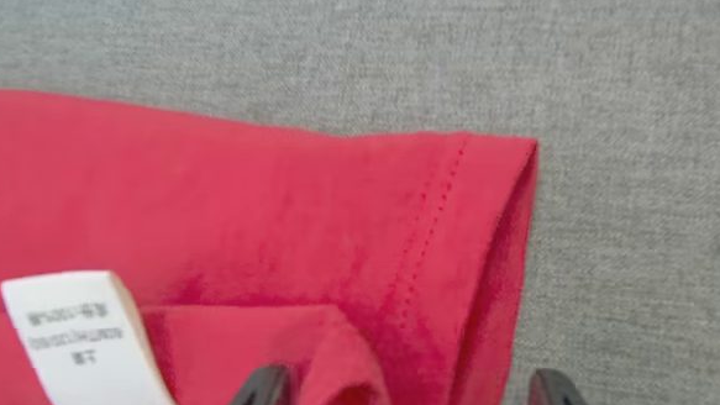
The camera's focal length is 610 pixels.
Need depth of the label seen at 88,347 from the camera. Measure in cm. 11.1 cm
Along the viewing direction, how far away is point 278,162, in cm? 14.2 cm
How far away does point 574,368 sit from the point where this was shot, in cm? 11.5 cm
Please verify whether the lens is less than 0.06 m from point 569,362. No
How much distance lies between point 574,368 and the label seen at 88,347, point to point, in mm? 91 mm
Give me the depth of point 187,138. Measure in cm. 15.5 cm
